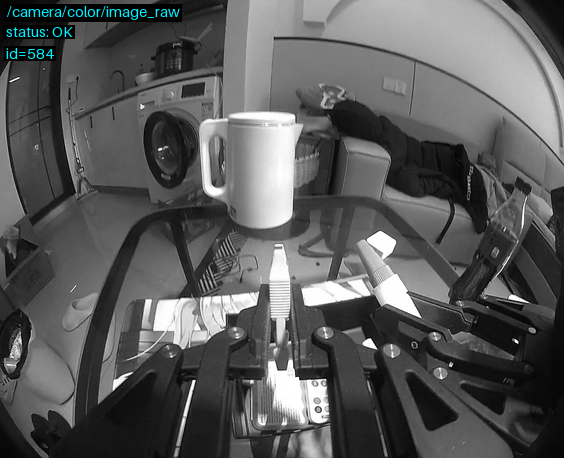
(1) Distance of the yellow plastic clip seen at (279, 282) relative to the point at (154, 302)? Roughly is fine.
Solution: Approx. 261 mm
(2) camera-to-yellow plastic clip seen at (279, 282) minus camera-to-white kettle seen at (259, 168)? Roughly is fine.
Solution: Approx. -281 mm
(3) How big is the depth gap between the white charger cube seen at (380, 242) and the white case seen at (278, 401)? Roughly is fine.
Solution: Approx. 222 mm
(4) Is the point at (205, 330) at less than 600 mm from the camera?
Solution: Yes
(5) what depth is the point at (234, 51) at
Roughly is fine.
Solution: Approx. 784 mm
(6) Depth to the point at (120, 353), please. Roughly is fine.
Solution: Approx. 191 mm
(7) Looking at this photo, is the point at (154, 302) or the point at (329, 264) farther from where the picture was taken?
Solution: The point at (329, 264)
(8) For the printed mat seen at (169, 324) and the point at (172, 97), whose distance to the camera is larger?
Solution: The point at (172, 97)
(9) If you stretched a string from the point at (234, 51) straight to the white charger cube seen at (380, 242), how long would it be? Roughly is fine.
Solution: Approx. 1109 mm
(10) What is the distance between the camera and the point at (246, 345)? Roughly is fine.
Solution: Approx. 76 mm
